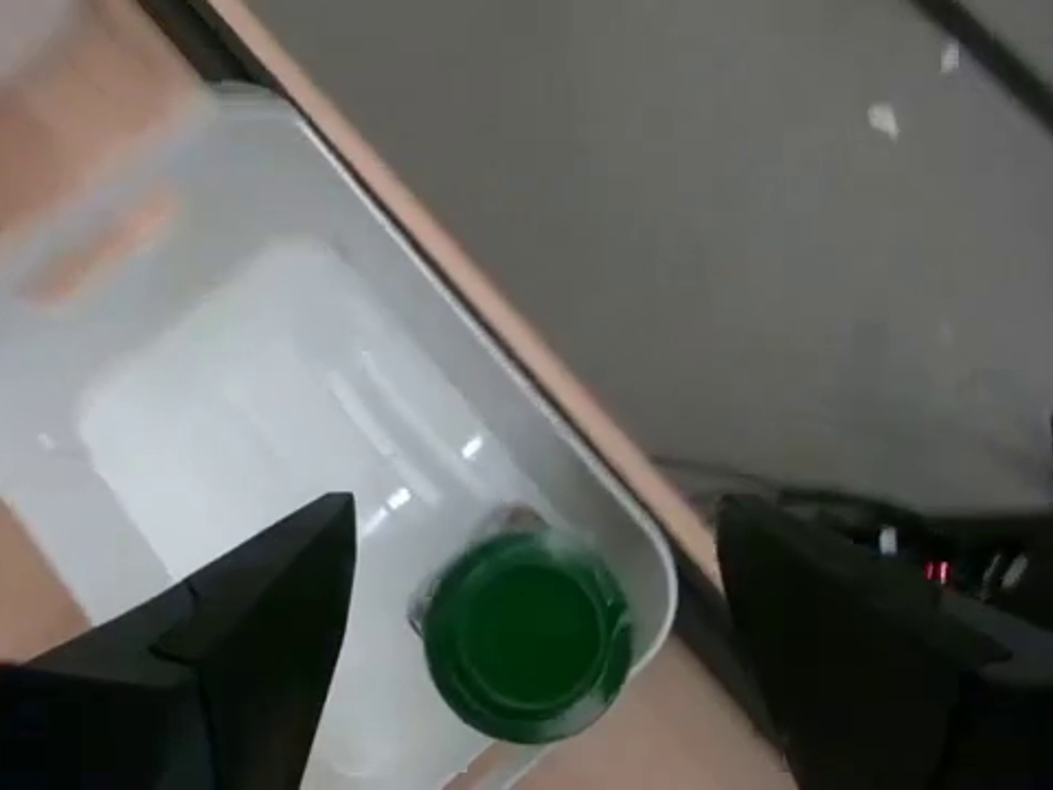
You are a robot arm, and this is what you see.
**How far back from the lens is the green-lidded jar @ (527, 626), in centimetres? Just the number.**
14.9

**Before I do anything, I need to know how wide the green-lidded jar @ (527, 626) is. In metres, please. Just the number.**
0.044

